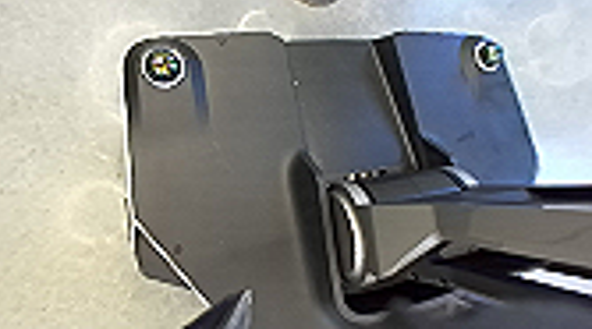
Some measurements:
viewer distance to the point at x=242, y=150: 42.4 cm
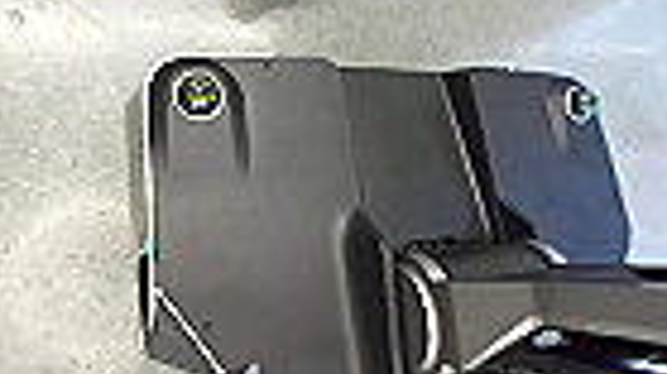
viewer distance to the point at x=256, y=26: 81.4 cm
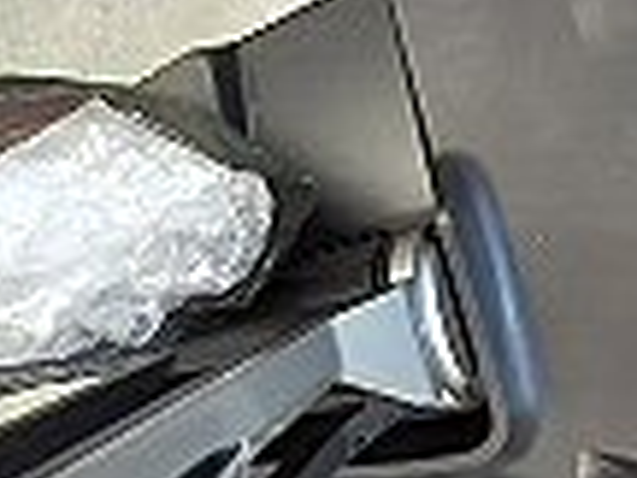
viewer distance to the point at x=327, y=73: 50.5 cm
